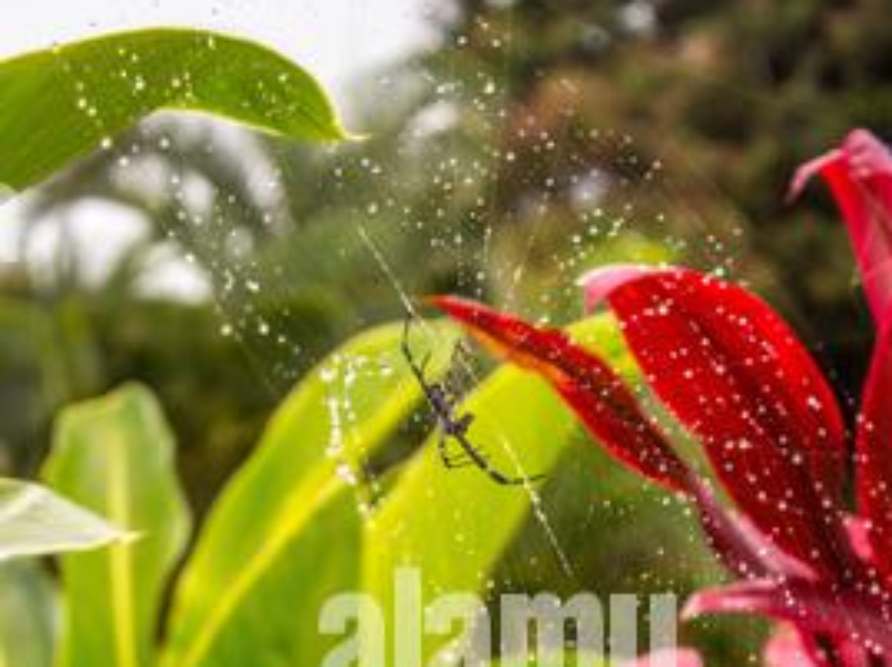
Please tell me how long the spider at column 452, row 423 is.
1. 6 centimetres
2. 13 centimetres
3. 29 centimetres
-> 1
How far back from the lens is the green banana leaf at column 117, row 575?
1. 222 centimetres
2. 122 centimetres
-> 1
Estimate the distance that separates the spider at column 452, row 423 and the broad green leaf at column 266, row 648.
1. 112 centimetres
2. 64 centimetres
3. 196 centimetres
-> 2
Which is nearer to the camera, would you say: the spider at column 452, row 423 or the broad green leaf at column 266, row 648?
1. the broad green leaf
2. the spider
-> 2
